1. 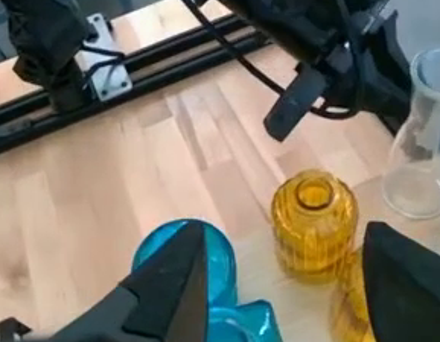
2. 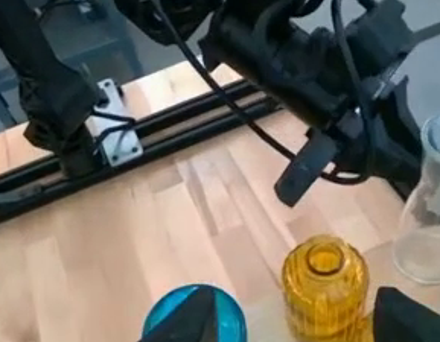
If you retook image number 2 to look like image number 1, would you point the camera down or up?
Down

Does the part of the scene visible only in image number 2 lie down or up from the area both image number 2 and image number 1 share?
Up

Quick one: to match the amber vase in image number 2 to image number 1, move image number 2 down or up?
Up

